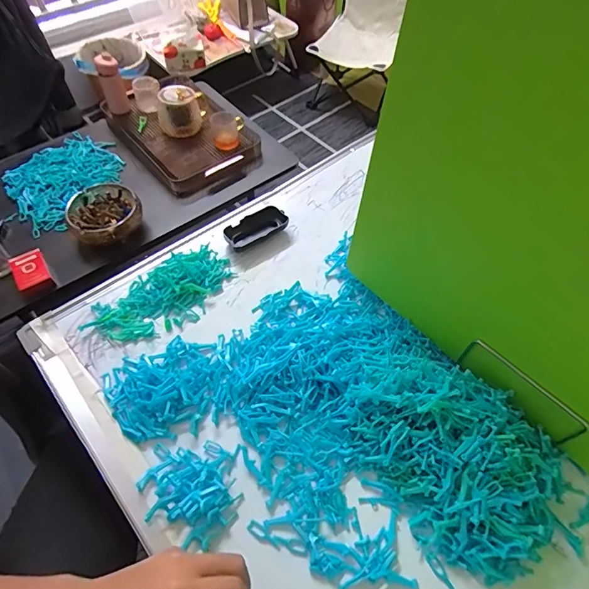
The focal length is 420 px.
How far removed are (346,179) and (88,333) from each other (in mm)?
519

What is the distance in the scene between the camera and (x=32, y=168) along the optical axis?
95.9 cm

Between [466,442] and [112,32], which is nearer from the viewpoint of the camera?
[466,442]

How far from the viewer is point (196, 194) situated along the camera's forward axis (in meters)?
0.92

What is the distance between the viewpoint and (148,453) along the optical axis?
49.2cm

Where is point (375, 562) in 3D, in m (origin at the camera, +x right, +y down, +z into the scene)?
(0.084, 0.280, 0.434)

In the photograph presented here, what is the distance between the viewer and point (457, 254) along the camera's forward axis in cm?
56.6

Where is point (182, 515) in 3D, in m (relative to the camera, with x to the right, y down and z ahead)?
(-0.120, 0.236, 0.444)

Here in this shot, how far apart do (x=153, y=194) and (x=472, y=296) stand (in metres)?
0.70

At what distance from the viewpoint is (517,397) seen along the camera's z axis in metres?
0.51

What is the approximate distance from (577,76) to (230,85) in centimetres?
150.1

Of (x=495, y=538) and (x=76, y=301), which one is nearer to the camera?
(x=495, y=538)

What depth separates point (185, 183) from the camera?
2.941 feet

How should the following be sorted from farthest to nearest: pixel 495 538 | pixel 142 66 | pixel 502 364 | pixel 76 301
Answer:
1. pixel 142 66
2. pixel 76 301
3. pixel 502 364
4. pixel 495 538

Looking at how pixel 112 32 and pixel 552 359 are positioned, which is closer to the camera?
pixel 552 359

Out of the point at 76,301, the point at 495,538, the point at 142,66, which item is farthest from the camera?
the point at 142,66

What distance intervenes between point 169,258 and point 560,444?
589 millimetres

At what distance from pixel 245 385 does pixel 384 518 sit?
0.727 feet

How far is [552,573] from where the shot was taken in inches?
17.26

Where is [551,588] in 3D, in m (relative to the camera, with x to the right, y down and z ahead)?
(0.265, 0.304, 0.430)

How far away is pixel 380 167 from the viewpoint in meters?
0.49

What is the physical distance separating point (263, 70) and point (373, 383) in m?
1.67

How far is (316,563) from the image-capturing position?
17.02 inches
